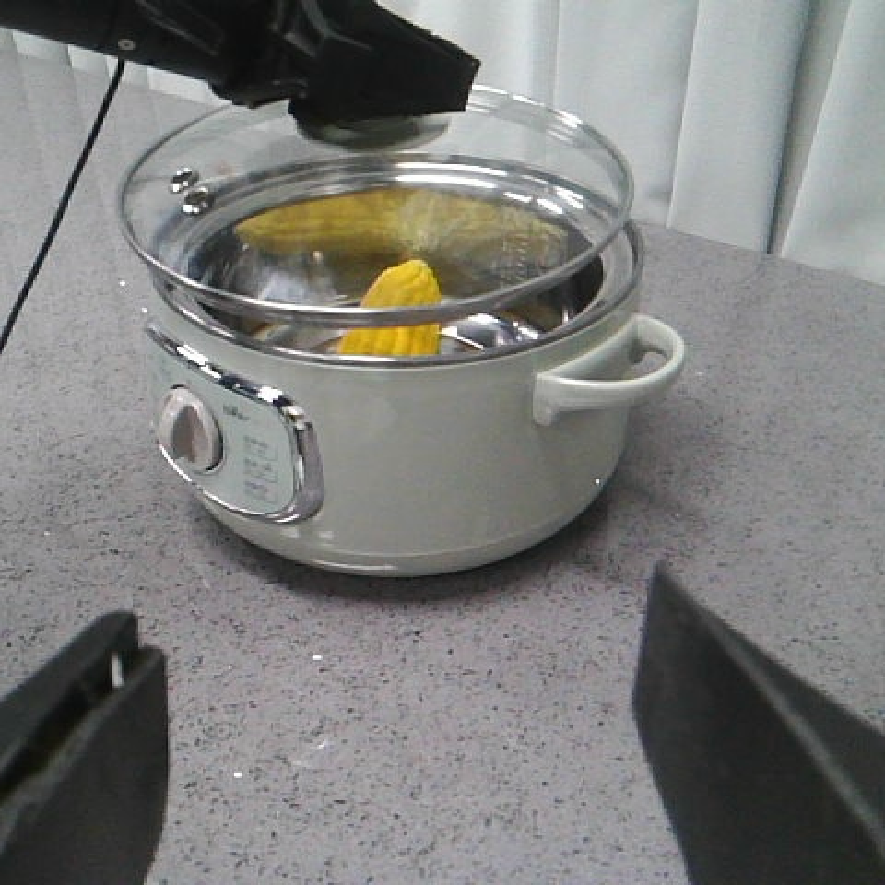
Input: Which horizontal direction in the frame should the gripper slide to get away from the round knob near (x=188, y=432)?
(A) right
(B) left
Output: A
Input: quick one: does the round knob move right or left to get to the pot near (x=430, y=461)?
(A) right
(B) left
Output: A
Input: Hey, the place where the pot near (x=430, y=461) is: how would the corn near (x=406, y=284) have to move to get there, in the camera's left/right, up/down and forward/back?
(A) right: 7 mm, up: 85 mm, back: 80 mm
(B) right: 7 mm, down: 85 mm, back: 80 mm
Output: B
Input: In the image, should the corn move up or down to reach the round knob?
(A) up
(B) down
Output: B
